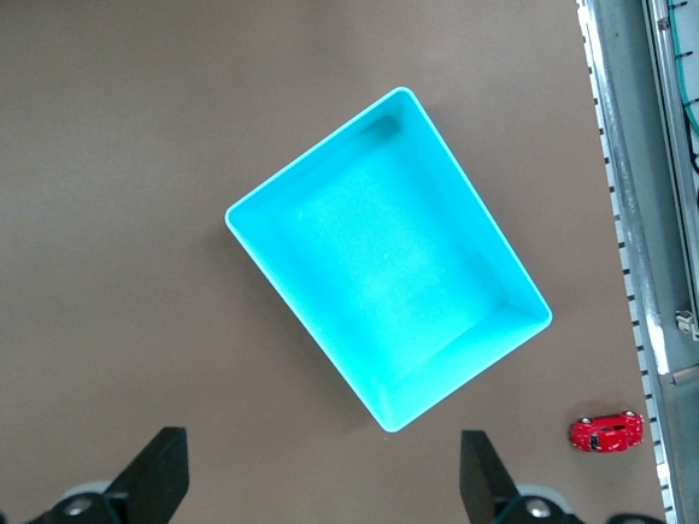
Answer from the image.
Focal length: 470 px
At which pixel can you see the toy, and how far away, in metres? (605,431), 0.646 metres
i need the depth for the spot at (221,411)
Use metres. 0.635 metres
